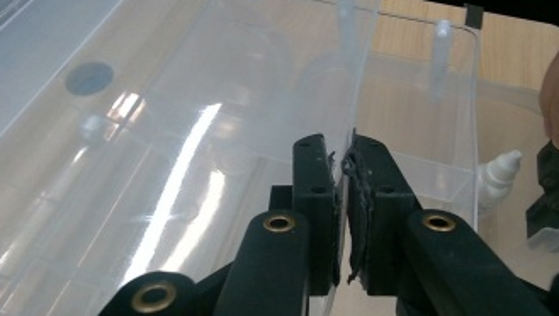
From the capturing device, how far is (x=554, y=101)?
0.18m

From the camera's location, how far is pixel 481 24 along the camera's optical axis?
0.43 meters

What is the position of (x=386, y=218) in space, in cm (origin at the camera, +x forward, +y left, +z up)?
(7.9, -2.4, -1.3)

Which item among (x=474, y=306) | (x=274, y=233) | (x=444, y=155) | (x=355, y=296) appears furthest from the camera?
(x=444, y=155)

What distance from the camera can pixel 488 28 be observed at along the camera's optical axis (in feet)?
1.42

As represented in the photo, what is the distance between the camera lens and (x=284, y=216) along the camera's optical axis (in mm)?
77

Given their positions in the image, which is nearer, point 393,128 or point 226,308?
point 226,308

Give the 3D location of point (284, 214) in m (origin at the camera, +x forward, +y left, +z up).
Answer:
(0.078, -0.001, -0.012)

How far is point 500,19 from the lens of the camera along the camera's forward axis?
0.44 meters

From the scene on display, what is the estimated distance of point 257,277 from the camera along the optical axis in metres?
0.06

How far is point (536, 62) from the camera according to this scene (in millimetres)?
400

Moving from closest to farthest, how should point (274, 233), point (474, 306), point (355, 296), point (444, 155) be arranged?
point (474, 306)
point (274, 233)
point (355, 296)
point (444, 155)

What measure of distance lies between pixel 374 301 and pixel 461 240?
0.23 meters

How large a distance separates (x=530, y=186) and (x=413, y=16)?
0.25 metres

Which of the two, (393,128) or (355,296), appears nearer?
(355,296)

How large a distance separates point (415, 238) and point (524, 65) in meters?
0.43

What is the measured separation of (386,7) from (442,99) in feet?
0.52

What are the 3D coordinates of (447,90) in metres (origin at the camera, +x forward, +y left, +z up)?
(0.382, -0.180, 0.072)

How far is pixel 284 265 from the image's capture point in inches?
2.47

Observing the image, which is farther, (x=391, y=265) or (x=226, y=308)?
(x=391, y=265)

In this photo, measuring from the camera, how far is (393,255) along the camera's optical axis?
8.0 cm

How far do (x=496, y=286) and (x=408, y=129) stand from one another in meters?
0.32
